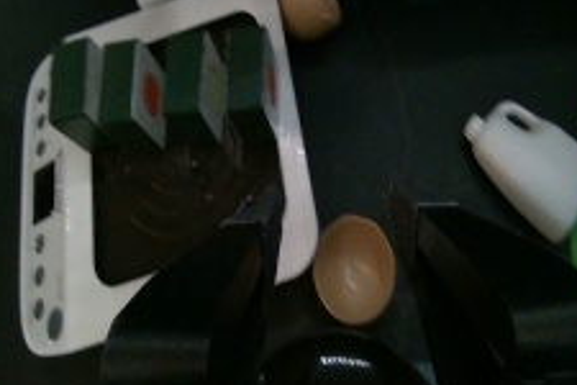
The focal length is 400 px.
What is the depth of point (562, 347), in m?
0.070
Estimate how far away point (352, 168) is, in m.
0.259
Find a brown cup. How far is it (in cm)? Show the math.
Pixel: (352, 268)
Edges: (314, 269), (396, 269)
Apparent size = 396 - 314 = 82 px
Real size ≈ 4.4 cm
Depth = focal length × real size / apparent size = 400 × 4.4 / 82 = 21.5 cm
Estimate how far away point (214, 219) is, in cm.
23.3
